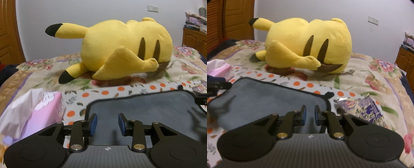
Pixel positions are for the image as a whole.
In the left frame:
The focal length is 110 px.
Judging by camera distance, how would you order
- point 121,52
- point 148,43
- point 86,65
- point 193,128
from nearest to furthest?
point 193,128 → point 121,52 → point 148,43 → point 86,65

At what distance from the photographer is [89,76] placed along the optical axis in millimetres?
430

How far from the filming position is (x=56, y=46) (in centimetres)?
135.5

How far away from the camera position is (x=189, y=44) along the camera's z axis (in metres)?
1.183

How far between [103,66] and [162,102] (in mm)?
198

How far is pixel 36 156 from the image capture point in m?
0.041

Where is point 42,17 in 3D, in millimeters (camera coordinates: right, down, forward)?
(-864, -954, 1084)

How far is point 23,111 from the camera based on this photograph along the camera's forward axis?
0.135m

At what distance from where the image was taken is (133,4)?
109.3 centimetres

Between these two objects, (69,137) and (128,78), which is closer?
(69,137)

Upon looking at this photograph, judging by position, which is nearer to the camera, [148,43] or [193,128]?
[193,128]

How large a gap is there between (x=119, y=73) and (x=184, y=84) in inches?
9.79

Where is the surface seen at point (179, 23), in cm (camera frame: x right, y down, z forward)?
(119.1, -101.0, 117.0)

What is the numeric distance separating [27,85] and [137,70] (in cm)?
47.7

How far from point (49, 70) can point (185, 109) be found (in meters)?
0.620

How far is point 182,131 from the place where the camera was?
0.150 metres

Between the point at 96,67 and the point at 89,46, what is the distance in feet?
0.256

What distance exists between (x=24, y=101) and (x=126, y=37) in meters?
0.357

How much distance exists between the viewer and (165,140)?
0.188ft

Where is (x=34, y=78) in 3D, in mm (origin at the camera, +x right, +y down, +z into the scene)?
(-350, -30, 455)

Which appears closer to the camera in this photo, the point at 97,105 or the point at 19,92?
the point at 97,105

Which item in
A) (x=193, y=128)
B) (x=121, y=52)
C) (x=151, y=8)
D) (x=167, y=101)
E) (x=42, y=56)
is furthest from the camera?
(x=42, y=56)

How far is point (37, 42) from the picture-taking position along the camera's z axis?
4.201 feet
